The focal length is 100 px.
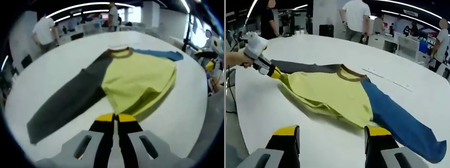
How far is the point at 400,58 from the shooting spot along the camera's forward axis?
2.580 feet

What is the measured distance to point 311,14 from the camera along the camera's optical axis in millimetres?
3068

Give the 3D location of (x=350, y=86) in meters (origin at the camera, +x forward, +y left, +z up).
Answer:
(0.382, -0.045, -0.008)

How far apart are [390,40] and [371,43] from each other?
1.574 ft

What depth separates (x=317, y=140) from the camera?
203mm

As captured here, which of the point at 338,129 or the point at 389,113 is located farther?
the point at 389,113

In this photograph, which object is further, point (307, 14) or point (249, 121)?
point (307, 14)

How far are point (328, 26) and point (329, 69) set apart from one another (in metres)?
2.540

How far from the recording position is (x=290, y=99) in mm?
303

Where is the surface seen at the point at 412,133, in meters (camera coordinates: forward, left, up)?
(0.206, -0.210, -0.139)

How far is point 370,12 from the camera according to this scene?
1.672 m

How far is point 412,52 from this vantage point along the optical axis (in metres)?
1.352

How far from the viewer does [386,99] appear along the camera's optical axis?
0.327 metres

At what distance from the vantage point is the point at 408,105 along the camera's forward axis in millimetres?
312

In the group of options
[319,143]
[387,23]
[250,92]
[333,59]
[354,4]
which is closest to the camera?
[319,143]

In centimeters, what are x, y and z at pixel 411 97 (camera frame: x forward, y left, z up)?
(34.6, -30.4, -5.9)

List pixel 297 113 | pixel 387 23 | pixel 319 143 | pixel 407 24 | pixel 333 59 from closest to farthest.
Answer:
pixel 319 143, pixel 297 113, pixel 333 59, pixel 407 24, pixel 387 23

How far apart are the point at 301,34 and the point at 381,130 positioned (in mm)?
1771

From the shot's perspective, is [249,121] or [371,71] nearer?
[249,121]

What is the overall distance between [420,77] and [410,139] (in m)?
0.493

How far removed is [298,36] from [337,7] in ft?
5.906

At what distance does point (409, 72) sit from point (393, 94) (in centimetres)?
34.0

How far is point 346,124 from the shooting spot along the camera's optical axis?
245mm
